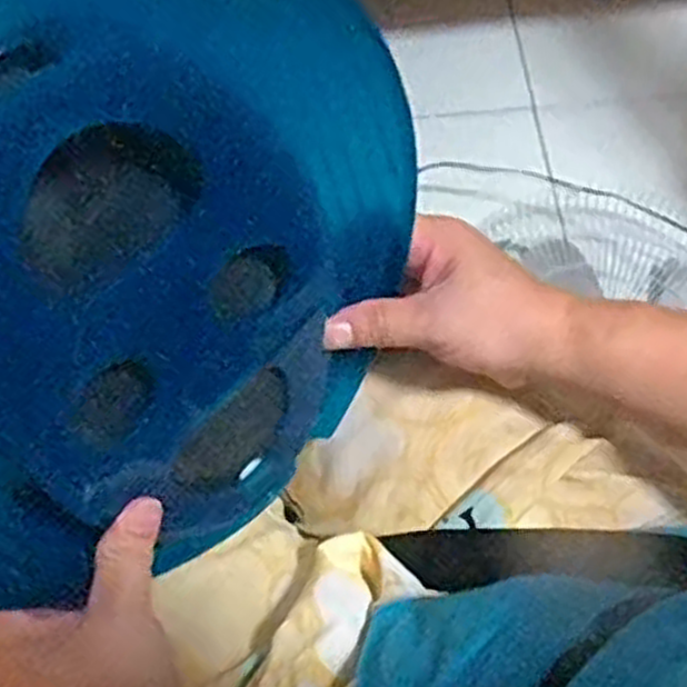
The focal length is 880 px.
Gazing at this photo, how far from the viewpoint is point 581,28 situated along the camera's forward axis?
1270 mm

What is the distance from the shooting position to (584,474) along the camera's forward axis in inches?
16.45

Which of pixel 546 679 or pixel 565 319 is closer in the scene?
pixel 546 679

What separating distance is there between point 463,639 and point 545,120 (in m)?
1.012

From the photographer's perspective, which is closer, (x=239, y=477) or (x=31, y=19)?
(x=31, y=19)

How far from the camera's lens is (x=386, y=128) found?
0.360 meters

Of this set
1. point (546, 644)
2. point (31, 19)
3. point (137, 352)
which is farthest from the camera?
point (137, 352)

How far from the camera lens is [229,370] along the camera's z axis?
0.379 m

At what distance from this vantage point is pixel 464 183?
3.826 feet

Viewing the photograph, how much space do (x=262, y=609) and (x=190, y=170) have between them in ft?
0.662

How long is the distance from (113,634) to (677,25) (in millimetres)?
1207

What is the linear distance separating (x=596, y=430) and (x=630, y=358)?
7.4 centimetres

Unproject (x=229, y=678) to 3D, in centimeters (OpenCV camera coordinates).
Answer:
(-4.8, 14.1, 36.2)

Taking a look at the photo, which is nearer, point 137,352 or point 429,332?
point 137,352

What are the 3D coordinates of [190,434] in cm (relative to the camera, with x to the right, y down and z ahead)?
(-6.6, 4.0, 38.3)

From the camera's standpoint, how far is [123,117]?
29.3 cm

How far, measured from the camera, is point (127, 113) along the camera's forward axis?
29.3 centimetres

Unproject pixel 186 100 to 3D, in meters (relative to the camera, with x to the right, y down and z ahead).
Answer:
(-0.052, -0.080, 0.302)

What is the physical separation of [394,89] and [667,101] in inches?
40.33

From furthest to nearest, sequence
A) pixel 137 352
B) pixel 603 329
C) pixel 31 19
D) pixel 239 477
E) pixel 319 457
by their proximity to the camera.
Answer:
pixel 319 457 > pixel 239 477 > pixel 603 329 > pixel 137 352 > pixel 31 19

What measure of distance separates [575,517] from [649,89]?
0.994m

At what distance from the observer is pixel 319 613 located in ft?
1.254

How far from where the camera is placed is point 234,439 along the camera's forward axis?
1.332 feet
